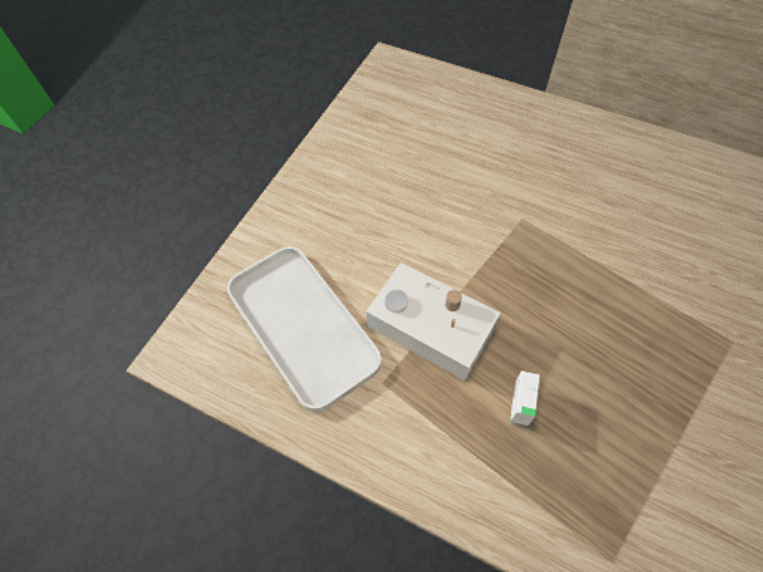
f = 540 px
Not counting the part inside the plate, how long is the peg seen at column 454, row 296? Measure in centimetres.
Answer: 2.9
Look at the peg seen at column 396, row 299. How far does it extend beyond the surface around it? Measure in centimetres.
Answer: 1.3
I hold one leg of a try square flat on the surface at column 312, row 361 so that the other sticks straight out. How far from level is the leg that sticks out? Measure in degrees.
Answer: 90
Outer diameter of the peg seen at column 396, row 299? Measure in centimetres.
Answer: 3.7
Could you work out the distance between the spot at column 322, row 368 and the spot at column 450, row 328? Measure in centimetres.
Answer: 21.8
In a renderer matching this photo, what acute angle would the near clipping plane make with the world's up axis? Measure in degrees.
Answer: 60
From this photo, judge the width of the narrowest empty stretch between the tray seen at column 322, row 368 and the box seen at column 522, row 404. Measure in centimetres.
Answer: 21.6
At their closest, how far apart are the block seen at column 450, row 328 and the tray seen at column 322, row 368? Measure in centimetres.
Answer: 1.4
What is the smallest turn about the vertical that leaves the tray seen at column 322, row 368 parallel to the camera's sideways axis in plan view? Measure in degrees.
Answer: 54
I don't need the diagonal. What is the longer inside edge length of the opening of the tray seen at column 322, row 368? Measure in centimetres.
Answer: 28.6
